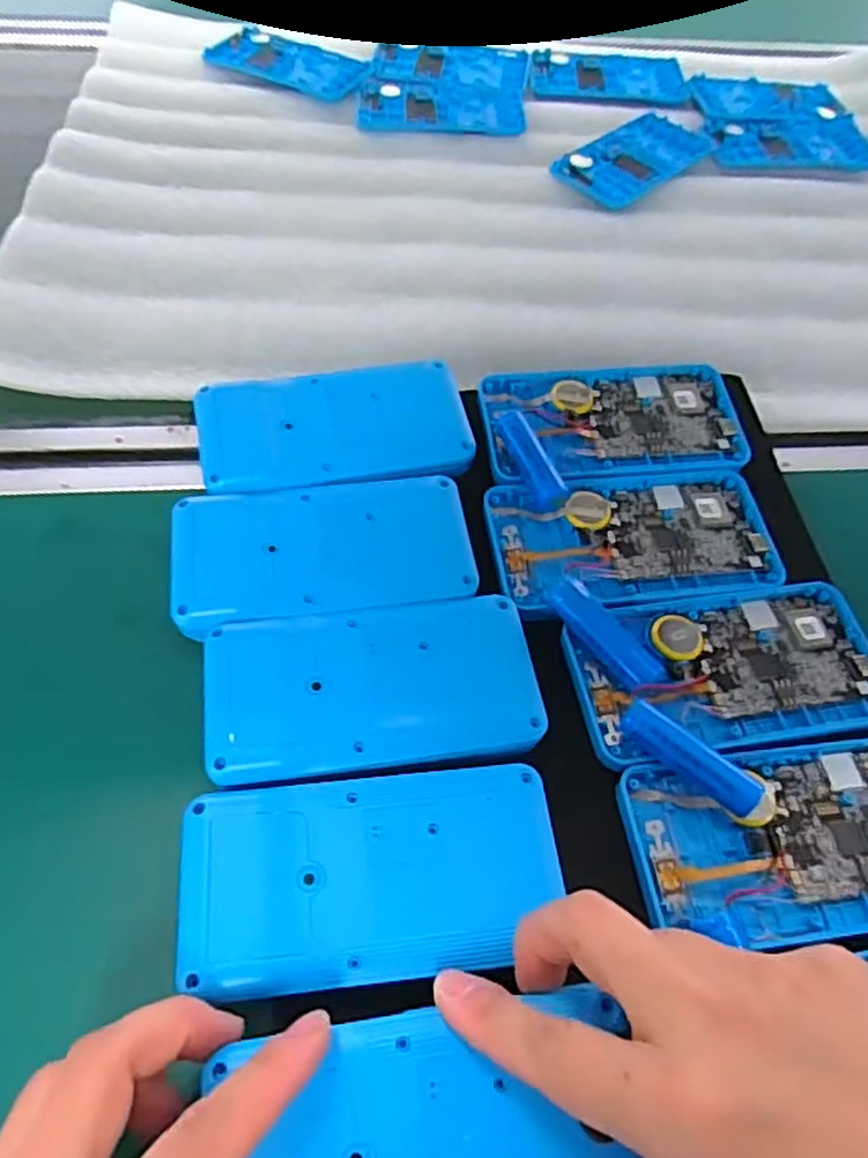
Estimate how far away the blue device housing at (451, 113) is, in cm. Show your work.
Edges: (358, 106), (524, 112)
Real span ≈ 11.7 cm
Apparent span = sqrt((524 - 358)^2 + (112 - 106)^2) = 166 px
Focal length ≈ 740 px
Depth = focal length * real span / apparent span = 740 * 11.7 / 166 = 52.2 cm
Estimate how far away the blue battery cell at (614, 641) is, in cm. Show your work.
Edges: (549, 586), (653, 686)
Real span ≈ 5.6 cm
Apparent span = sqrt((653 - 549)^2 + (686 - 586)^2) = 144 px
Depth = focal length * real span / apparent span = 740 * 5.6 / 144 = 28.8 cm
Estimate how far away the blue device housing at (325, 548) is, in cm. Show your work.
Edges: (170, 573), (465, 524)
Real span ≈ 12.2 cm
Apparent span = sqrt((465 - 170)^2 + (573 - 524)^2) = 299 px
Depth = focal length * real span / apparent span = 740 * 12.2 / 299 = 30.2 cm
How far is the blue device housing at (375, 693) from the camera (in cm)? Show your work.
Edges: (203, 710), (534, 671)
Real span ≈ 12.2 cm
Apparent span = sqrt((534 - 203)^2 + (710 - 671)^2) = 333 px
Depth = focal length * real span / apparent span = 740 * 12.2 / 333 = 27.1 cm
